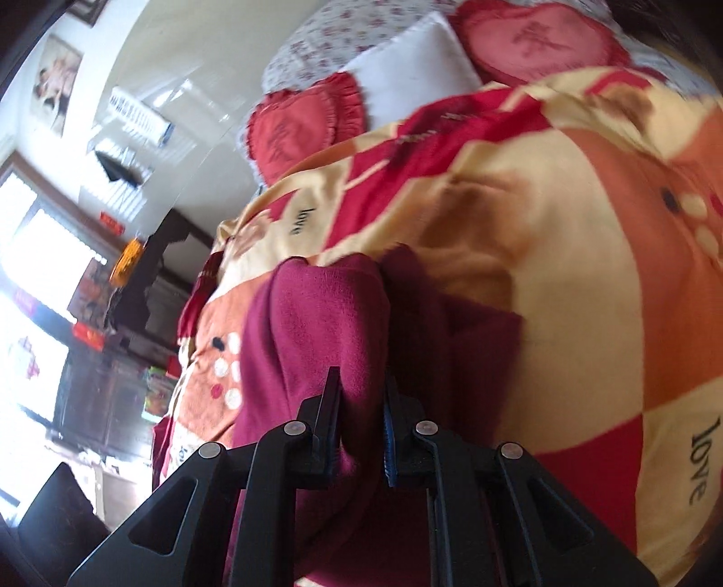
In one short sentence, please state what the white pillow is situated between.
The white pillow is between two red, heart-shaped cushions.

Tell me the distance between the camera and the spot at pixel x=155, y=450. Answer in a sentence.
The spot at pixel x=155, y=450 appears at a camera distance of 0.404 m.

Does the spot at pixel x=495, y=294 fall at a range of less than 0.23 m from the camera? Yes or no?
Yes

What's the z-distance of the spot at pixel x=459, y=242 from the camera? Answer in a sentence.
The camera is separated from the spot at pixel x=459, y=242 by 0.176 m.

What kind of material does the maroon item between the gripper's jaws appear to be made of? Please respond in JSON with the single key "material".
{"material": "fabric"}

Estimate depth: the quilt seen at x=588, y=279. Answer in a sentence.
The camera's distance to the quilt seen at x=588, y=279 comes out to 0.125 m.

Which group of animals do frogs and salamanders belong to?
The amphibians

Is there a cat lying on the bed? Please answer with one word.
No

